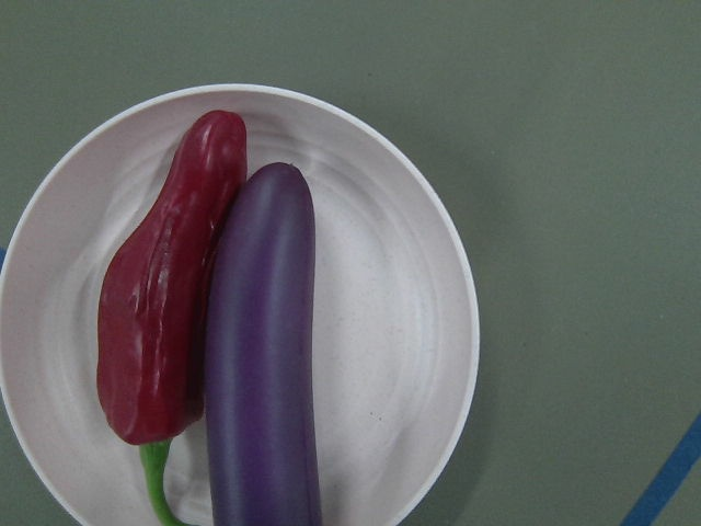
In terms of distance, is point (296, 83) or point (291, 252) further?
point (296, 83)

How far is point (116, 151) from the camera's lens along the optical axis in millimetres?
217

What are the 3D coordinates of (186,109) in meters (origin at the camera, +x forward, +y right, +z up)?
(0.210, -0.068, 0.064)

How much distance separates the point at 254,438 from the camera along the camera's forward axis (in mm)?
180

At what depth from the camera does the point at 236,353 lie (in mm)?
184

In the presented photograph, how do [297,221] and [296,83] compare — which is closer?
[297,221]

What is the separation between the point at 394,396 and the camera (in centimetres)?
21.8

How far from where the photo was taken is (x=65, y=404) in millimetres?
225

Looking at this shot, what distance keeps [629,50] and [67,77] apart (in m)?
0.256

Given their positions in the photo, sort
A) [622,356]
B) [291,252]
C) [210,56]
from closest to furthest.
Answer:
[291,252], [622,356], [210,56]

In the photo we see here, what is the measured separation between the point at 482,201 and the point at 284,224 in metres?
0.088

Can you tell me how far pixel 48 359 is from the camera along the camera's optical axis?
0.733 feet

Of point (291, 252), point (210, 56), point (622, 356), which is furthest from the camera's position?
point (210, 56)

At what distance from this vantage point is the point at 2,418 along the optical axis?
243mm

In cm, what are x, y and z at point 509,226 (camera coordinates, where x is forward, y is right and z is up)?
(22.0, 6.9, 1.7)

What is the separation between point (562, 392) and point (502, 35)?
157mm

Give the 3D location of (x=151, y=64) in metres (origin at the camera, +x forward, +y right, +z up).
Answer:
(0.239, -0.093, 0.094)

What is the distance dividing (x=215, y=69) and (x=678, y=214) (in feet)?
0.700

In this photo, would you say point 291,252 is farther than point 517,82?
No

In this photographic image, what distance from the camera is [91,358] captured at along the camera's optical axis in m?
0.232

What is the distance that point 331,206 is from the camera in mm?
223

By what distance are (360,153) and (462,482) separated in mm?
147

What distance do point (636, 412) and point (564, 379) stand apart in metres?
0.032
